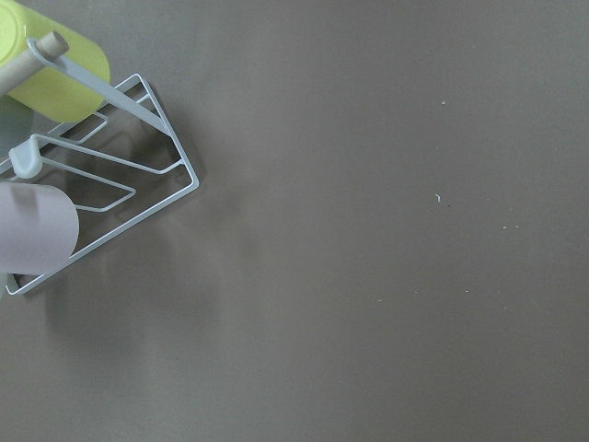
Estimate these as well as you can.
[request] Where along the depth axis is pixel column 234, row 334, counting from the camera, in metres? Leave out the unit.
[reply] 0.404
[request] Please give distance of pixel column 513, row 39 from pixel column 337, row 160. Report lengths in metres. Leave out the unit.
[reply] 0.190
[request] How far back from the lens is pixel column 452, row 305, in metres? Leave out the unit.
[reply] 0.372
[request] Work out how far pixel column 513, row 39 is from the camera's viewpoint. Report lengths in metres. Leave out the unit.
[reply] 0.383
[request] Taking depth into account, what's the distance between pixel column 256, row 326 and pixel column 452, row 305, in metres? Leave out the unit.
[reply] 0.177
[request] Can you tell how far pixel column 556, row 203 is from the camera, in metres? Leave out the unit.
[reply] 0.364
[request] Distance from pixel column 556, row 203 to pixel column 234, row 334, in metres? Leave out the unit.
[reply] 0.308
